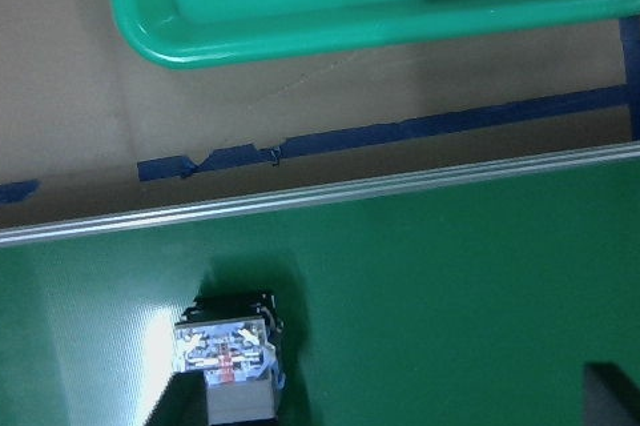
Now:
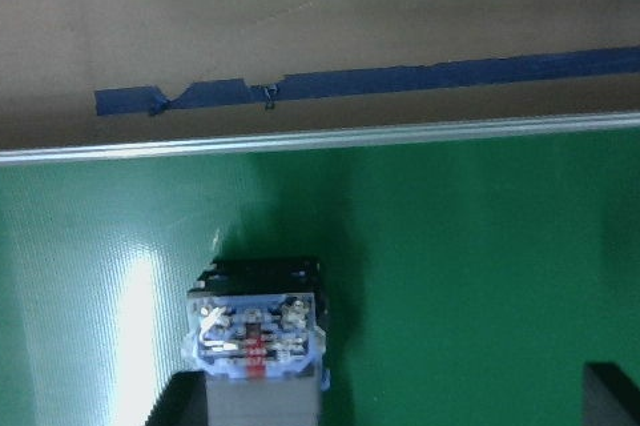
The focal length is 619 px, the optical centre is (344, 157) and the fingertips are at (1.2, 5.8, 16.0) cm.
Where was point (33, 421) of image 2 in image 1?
out of view
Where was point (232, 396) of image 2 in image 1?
[212, 397]
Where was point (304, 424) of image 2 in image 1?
[264, 414]
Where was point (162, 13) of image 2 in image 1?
[186, 99]
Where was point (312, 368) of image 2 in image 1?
[267, 373]
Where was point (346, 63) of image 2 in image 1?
[334, 125]
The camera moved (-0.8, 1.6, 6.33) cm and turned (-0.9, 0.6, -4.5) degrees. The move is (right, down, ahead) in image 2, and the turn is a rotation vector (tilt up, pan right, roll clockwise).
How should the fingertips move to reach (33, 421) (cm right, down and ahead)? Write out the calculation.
Same point in image 1: out of view, so can't triangulate
Depth ≈ 19.1 cm
Right of the camera = (x − centre x) × depth / focal length = (33 − 344) × 19.1 / 619 = -9.6 cm
Down from the camera = (y − centre y) × depth / focal length = (421 − 157) × 19.1 / 619 = 8.1 cm
From the fingertips = (right, down, depth) − fingertips = (-9.6, 8.1, 19.1) − (1.2, 5.8, 16.0) = (-10.8, 2.3, 3.1) cm
Is that point where the fingertips would close? no
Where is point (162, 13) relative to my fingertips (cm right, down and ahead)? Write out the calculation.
Same point in image 1: (186, 99)
Lens distortion: small
With the camera's turn undone = (186, 99) rotated by (0.9, -0.6, 4.5) degrees = (184, 76)
Disparity in y = 76 − 13 = 63 px
Pixels from centre = 76 − 157 = -81 px
Depth = (focal length × move down − pixels from centre × move ahead) / disparity = (619 × 1.6 − (-81) × 6.33) / 63 = (990.4 − (-512.73)) / 63 = 1503.13 / 63 = 23.9 cm
Right of the camera = (x − centre x) × depth / focal length = (162 − 344) × 23.9 / 619 = -7.0 cm
Down from the camera = (y − centre y) × depth / focal length = (13 − 157) × 23.9 / 619 = -5.6 cm
From the fingertips = (right, down, depth) − fingertips = (-7.0, -5.6, 23.9) − (1.2, 5.8, 16.0) = (-8.2, -11.4, 7.9) cm
Is that point where the fingertips would close? no
